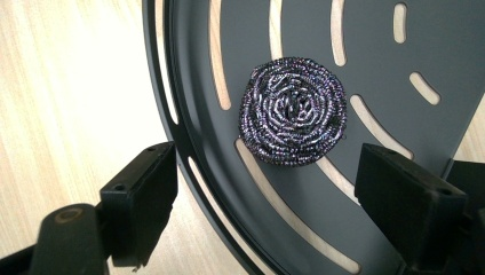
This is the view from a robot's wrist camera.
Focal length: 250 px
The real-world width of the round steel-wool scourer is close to 5.6 centimetres.
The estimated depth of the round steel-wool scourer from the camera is 12.7 centimetres.
